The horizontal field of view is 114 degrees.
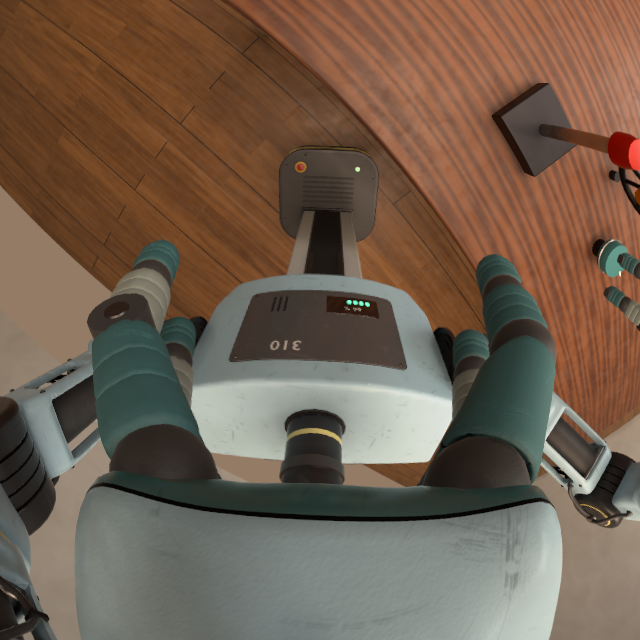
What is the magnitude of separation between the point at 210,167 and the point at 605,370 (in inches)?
91.34

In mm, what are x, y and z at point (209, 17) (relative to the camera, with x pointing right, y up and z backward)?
(-536, 1467, -1004)

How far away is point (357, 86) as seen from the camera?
64.5 cm

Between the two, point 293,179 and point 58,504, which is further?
point 58,504

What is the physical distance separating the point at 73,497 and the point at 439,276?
333.6 centimetres

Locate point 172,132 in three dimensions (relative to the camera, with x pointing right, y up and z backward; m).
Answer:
(-0.772, 0.981, -1.366)

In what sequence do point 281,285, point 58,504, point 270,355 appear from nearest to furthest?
point 270,355 < point 281,285 < point 58,504

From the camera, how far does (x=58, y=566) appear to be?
54.95 inches

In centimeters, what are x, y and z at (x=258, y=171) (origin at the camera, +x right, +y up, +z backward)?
(-31.4, 75.8, -150.6)

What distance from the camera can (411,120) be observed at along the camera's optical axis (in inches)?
27.08

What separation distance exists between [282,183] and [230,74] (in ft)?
2.167

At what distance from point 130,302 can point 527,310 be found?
0.352 ft

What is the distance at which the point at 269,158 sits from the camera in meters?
1.465

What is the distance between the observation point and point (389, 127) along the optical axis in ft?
2.309

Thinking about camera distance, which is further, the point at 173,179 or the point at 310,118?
the point at 173,179

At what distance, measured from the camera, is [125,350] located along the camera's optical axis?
5.8 centimetres

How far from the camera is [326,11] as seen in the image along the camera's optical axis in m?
0.525

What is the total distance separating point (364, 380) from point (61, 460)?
0.959 feet

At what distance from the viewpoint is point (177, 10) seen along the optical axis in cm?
95.8

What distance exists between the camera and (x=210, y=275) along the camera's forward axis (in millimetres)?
1873

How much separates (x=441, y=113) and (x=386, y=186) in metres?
0.877

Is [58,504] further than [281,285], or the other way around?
[58,504]

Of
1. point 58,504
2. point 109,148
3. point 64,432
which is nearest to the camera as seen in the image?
point 64,432
